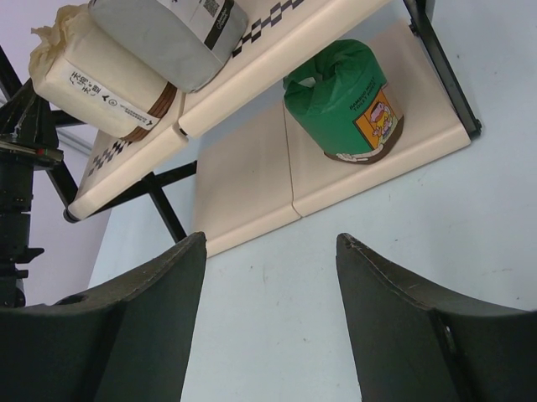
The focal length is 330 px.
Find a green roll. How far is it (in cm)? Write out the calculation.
Pixel: (340, 98)
Endpoints: (309, 134), (386, 80)
Apparent span = √((386 - 309)² + (134 - 80)²) = 94 px
Physical span ≈ 10.1 cm
Depth = focal length · physical span / apparent span = 330 · 10.1 / 94 = 35.5 cm
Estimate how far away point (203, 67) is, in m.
0.31
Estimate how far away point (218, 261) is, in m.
0.55
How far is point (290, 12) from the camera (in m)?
0.28
